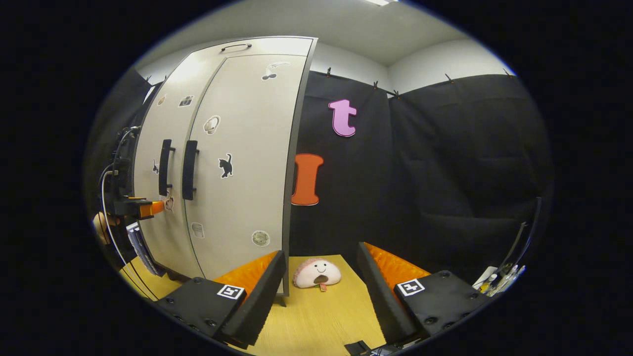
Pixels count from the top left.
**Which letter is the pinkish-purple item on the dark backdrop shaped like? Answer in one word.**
T

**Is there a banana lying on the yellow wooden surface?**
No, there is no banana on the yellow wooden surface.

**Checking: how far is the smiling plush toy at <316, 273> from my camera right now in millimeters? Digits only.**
526

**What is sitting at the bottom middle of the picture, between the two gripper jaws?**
It is a pale pink toy with a smiling face.

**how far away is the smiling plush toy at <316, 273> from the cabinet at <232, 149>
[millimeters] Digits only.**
568

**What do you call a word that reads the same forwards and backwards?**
A word that reads the same both ways is called a palindrome.

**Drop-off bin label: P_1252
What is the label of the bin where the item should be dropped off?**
The drop-off bin label is P_1252.

